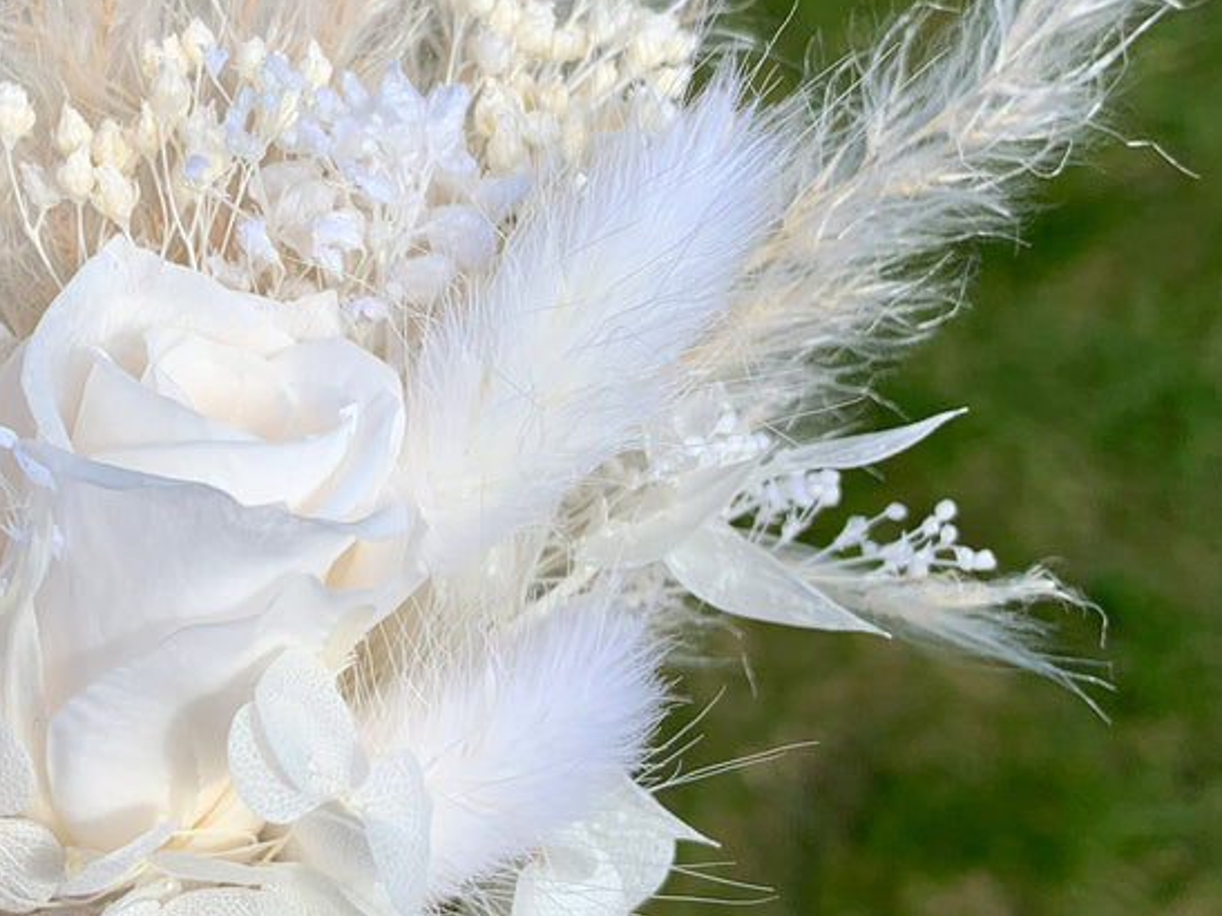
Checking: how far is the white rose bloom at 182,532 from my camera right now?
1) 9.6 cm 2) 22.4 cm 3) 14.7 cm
3
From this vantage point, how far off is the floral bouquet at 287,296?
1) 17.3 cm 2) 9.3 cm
1
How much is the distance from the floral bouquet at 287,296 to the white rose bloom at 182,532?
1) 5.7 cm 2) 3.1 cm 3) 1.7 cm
2
